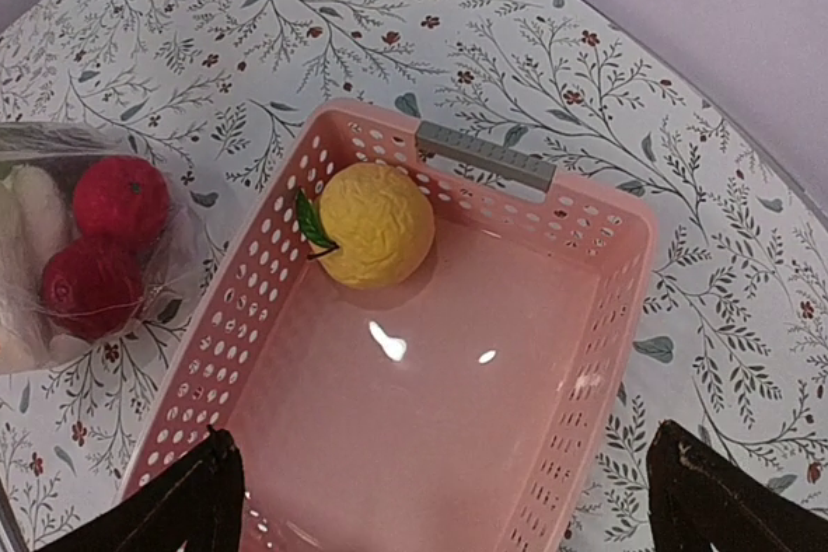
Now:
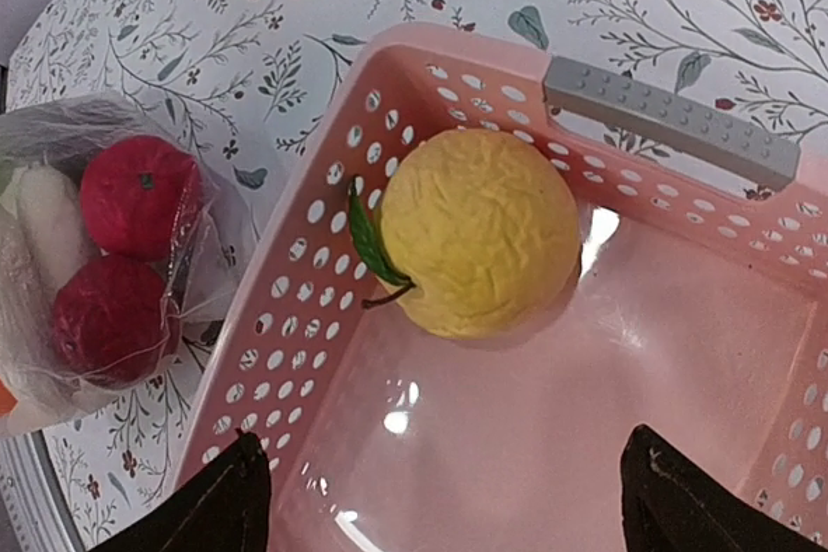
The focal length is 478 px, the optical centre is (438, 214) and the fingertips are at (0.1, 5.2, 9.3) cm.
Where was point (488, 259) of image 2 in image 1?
[383, 226]
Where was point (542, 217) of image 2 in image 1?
[413, 207]
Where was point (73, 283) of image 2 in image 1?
[66, 250]
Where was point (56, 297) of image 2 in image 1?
[49, 261]
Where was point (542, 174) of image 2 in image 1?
[413, 187]
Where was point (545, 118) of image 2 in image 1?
[416, 157]
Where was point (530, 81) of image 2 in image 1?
[408, 134]
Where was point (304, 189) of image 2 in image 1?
[275, 188]
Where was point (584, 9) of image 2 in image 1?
[446, 96]
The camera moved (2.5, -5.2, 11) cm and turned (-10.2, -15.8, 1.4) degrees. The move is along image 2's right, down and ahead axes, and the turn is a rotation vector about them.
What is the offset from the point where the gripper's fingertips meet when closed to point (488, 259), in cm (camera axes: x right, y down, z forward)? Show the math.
Same point in image 1: (383, 226)
Lens distortion: small
Corrected for the turn = (383, 226) rotated by (10.2, 15.8, -1.4) degrees = (515, 139)
Parallax in y = 139 − 259 = -120 px
Pixels from centre = 139 − 214 = -75 px
Depth = (focal length × move down − pixels from centre × move ahead) / parallax = (478 × (-5.2) − (-75) × 11) / (-120) = (-2485.6 − (-825)) / (-120) = -1660.6 / (-120) = 13.8 cm
Right of the camera = (x − centre x) × depth / focal length = (488 − 438) × 13.8 / 478 = 1.4 cm
Down from the camera = (y − centre y) × depth / focal length = (259 − 214) × 13.8 / 478 = 1.3 cm
From the fingertips = (right, down, depth) − fingertips = (1.4, 1.3, 13.8) − (0.1, 5.2, 9.3) = (1.3, -3.9, 4.5) cm
Between the fingers? no
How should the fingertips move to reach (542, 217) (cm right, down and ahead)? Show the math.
Same point in image 1: (413, 207)
Lens distortion: small
Corrected for the turn = (413, 207) rotated by (10.2, 15.8, -1.4) degrees = (547, 118)
Parallax in y = 118 − 217 = -99 px
Pixels from centre = 118 − 214 = -96 px
Depth = (focal length × move down − pixels from centre × move ahead) / parallax = (478 × (-5.2) − (-96) × 11) / (-99) = (-2485.6 − (-1056)) / (-99) = -1429.6 / (-99) = 14.4 cm
Right of the camera = (x − centre x) × depth / focal length = (542 − 438) × 14.4 / 478 = 3.1 cm
Down from the camera = (y − centre y) × depth / focal length = (217 − 214) × 14.4 / 478 = 0.1 cm
From the fingertips = (right, down, depth) − fingertips = (3.1, 0.1, 14.4) − (0.1, 5.2, 9.3) = (3.0, -5.1, 5.1) cm
Between the fingers? no
